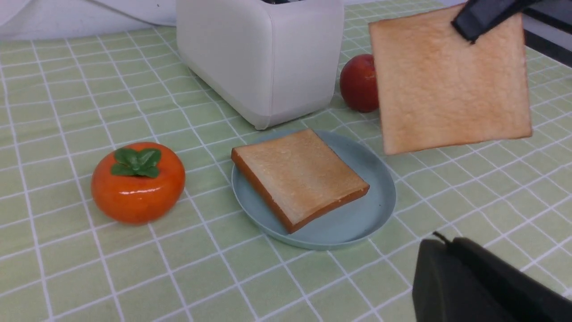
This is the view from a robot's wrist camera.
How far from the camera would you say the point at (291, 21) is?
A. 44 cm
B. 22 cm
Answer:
A.
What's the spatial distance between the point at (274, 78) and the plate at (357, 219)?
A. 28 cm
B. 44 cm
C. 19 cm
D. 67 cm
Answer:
C.
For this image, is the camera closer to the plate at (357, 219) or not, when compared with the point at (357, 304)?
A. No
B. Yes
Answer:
A.
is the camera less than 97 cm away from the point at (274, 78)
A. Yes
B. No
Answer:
A.
